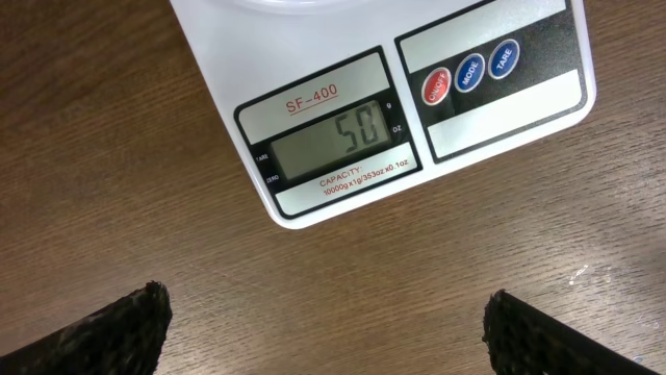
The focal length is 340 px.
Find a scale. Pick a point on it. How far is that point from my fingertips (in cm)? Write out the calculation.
Where the fingertips would meet: pixel (330, 308), depth ~ 9.5 cm
Scale: pixel (376, 93), depth ~ 14.3 cm
Ahead = object depth - fingertip depth = 14.3 - 9.5 = 4.8 cm
Right of the fingertips ~ 1.9 cm
Down from the fingertips ~ -7.4 cm
Total distance = sqrt(ahead**2 + right**2 + down**2) = sqrt(4.8**2 + 1.9**2 + (-7.4)**2) = 9.0 cm
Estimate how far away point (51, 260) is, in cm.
18.6
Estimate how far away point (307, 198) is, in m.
0.157
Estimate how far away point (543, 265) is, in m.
0.173
